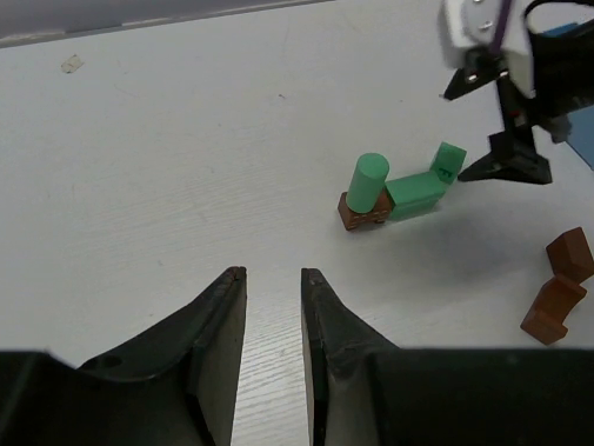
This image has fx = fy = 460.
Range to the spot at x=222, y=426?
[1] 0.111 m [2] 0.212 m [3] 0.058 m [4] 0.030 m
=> 1
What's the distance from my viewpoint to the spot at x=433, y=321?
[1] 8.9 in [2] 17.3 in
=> 2
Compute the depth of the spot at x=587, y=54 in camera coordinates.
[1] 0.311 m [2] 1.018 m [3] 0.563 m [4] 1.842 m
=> 1
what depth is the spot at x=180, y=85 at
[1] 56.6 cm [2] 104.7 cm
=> 1
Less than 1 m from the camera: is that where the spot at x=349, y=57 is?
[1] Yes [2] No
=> 1
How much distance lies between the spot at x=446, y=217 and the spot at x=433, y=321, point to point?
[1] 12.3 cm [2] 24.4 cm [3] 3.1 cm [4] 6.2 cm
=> 1
